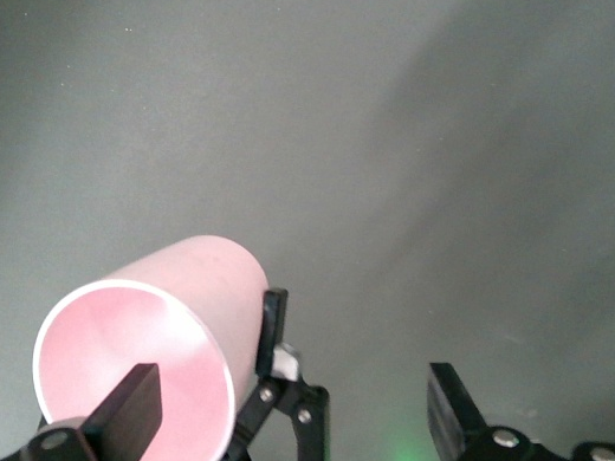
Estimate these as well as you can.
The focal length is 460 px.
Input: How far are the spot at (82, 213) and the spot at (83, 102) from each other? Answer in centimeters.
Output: 14.2 cm.
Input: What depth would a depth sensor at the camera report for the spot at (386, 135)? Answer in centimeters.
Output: 50.0 cm.
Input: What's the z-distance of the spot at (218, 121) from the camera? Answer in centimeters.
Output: 50.7 cm.
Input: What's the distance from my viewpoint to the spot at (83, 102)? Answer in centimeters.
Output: 51.0 cm.
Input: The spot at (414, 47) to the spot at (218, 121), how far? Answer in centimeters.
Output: 22.3 cm.
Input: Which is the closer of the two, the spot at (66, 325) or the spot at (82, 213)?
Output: The spot at (66, 325).
